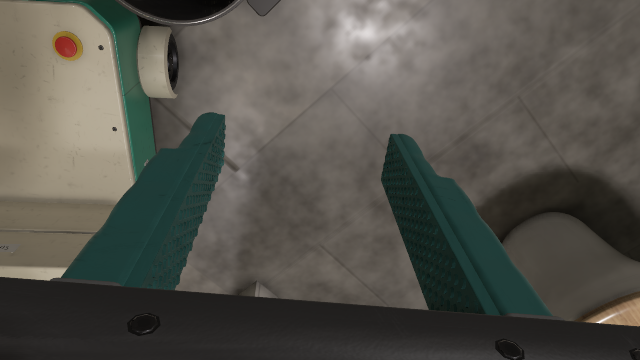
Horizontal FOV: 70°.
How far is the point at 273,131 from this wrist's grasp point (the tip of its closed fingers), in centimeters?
87.1

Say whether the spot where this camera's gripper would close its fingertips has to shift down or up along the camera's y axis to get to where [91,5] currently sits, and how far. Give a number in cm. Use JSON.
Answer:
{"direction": "up", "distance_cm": 26.7}

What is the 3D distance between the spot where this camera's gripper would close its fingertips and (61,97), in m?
0.740

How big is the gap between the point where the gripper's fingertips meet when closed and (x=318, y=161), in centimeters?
90.1

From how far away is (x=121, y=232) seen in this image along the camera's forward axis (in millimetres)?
109

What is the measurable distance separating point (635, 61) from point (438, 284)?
3.783ft

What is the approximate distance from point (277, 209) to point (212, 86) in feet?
1.145

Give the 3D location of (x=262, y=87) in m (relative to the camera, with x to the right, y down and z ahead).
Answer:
(-0.128, -0.206, 1.016)

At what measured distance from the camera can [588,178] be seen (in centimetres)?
115.7

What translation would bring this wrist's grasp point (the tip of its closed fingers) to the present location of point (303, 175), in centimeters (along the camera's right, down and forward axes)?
(-3.4, 0.3, 91.7)

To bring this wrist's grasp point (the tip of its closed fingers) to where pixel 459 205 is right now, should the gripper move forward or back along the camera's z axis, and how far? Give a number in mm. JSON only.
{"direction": "back", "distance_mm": 62}

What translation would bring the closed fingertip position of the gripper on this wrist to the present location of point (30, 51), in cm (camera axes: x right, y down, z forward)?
(-47.0, -19.7, 54.2)

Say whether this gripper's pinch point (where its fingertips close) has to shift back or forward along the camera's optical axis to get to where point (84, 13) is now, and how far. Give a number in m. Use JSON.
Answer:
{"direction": "forward", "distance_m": 0.517}

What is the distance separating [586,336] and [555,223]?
1.198 metres

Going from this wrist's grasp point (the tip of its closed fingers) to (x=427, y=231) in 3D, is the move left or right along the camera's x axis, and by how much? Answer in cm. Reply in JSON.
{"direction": "right", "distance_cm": 4.0}

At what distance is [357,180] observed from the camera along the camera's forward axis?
113.7cm

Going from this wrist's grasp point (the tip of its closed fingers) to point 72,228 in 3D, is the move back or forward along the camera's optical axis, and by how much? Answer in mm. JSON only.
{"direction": "forward", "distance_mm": 602}

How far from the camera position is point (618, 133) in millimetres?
1100

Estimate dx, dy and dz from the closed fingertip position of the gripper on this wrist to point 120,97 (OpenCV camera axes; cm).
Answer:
(-34.2, -13.0, 58.8)

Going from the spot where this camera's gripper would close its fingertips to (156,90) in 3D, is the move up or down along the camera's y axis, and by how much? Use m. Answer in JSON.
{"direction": "up", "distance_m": 0.161}
